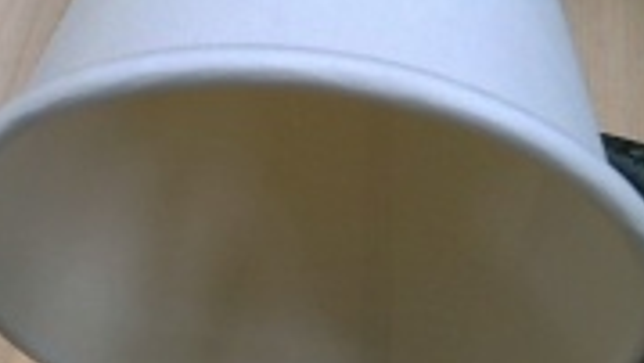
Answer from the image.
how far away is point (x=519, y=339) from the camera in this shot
I'd say 8.7 centimetres.
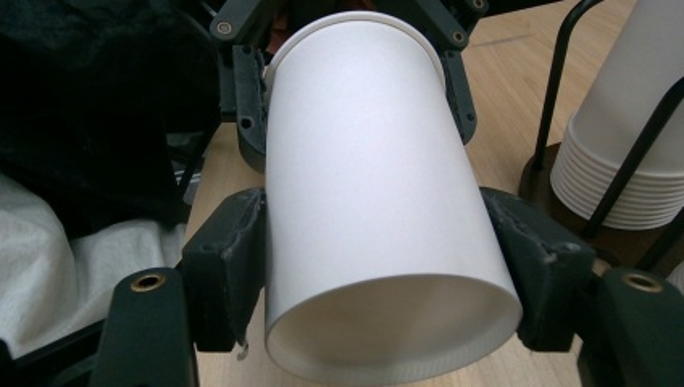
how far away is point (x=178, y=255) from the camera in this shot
I'd say 31.9 centimetres.
